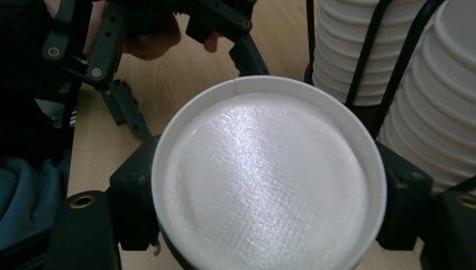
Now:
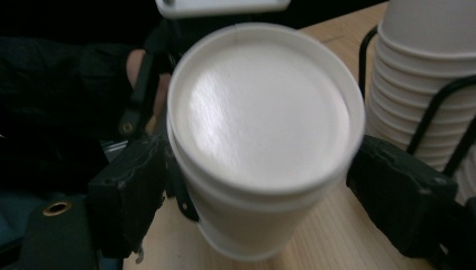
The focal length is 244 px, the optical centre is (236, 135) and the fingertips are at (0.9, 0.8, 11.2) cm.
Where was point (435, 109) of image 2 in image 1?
[375, 31]
